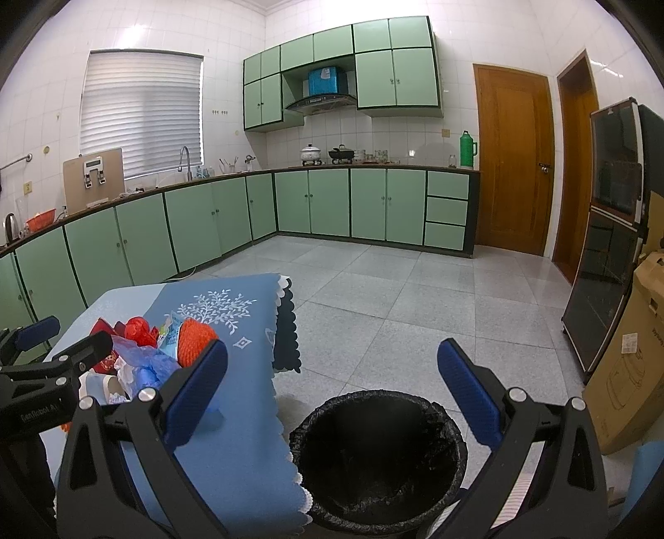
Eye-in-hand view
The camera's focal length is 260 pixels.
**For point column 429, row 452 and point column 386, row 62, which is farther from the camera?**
point column 386, row 62

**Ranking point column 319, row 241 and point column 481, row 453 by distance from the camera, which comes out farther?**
point column 319, row 241

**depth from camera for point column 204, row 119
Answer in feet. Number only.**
7.1

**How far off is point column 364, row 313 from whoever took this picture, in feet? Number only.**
4.5

